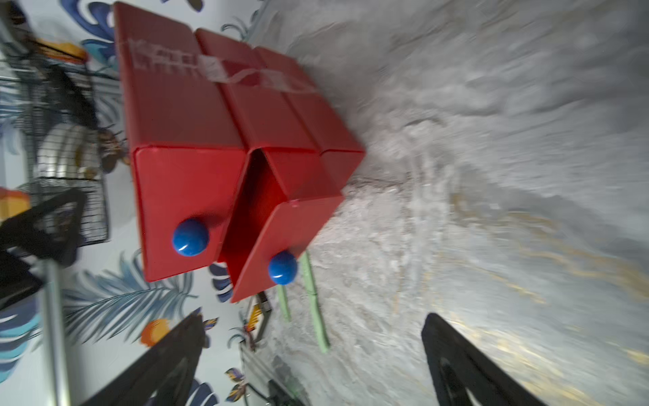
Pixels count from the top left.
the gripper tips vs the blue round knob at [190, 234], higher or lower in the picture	lower
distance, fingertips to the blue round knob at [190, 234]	15 centimeters
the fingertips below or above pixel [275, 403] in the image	above
